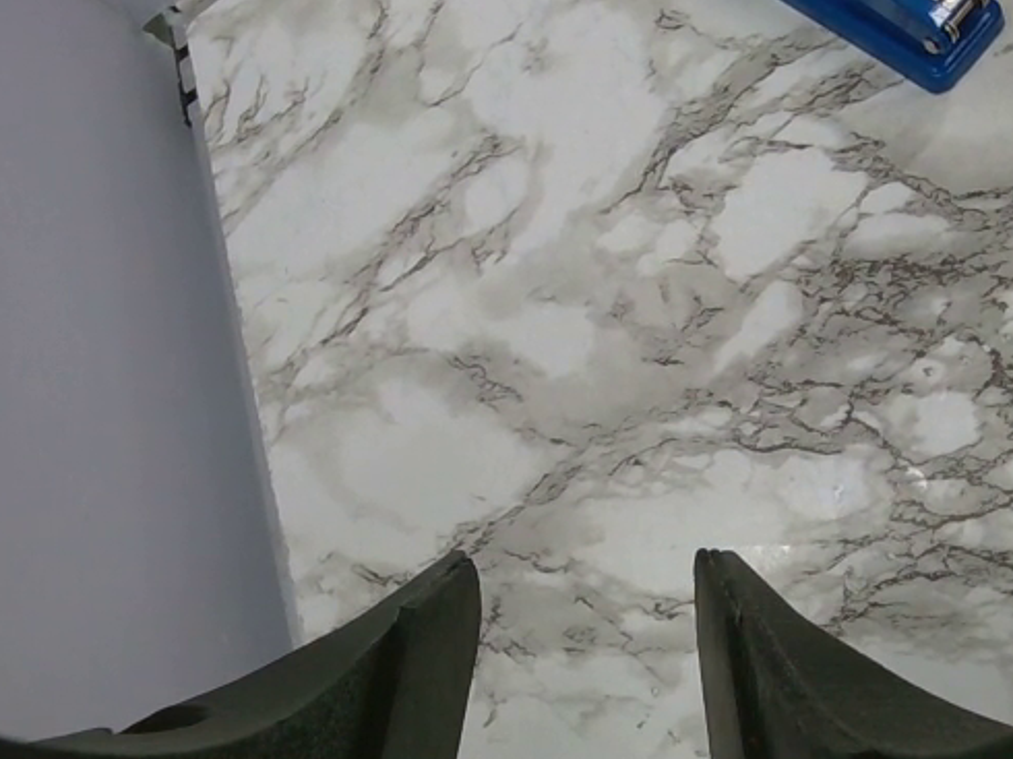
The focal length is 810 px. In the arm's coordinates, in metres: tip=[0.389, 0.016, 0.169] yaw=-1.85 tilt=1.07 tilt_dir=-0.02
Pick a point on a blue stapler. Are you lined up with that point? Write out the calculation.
Blue stapler: at (923, 15)
Where the gripper would land if lowered vertically: (780, 570)
Error right in the image ≈ 0.059 m
Error up in the image ≈ 0.170 m
Image right, in the arm's axes = (cos(yaw), sin(yaw)) = (cos(-1.85), sin(-1.85)) = (-0.276, -0.961)
Image up, in the arm's axes = (-sin(yaw), cos(yaw)) = (0.961, -0.276)
Move = error right × image right + error up × image up = 0.059 × (-0.276, -0.961) + 0.170 × (0.961, -0.276) = (0.147, -0.104) m
New position = tip + move = (0.389, 0.016) + (0.147, -0.104) = (0.536, -0.088) m
Distance to move = √(0.147² + (-0.104)²) = 0.180 m
Lined up (within 0.02 m)? 0.180 ≥ 0.02, so no
